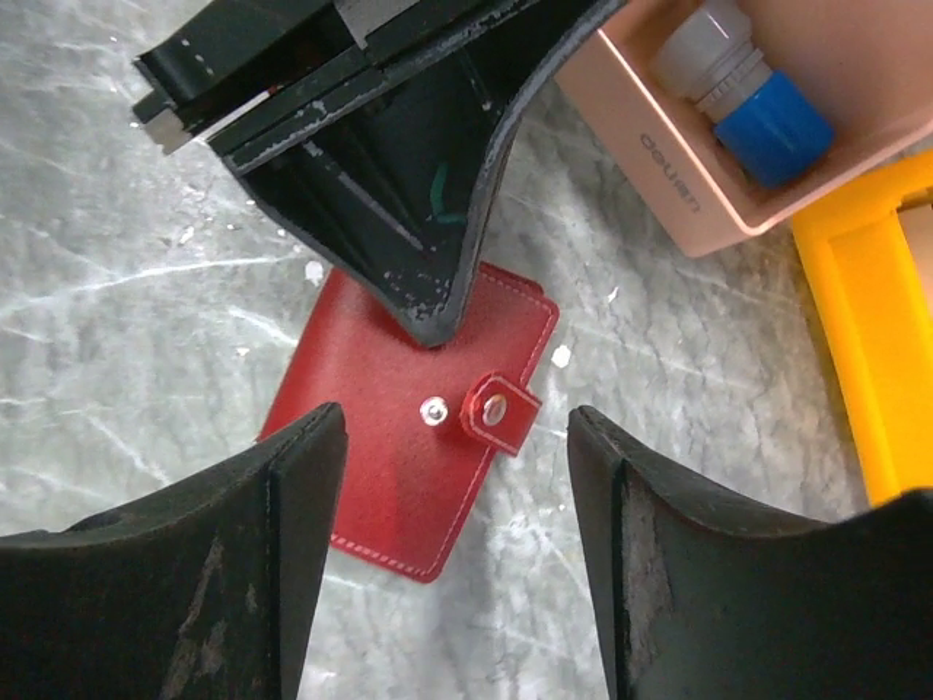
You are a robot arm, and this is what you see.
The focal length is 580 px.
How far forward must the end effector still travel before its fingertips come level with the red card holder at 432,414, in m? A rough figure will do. 0.02 metres
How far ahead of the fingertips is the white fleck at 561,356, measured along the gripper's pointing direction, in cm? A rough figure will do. 5 centimetres
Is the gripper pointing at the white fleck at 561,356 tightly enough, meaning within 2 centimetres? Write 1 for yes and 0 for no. 0
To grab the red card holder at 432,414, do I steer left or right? left
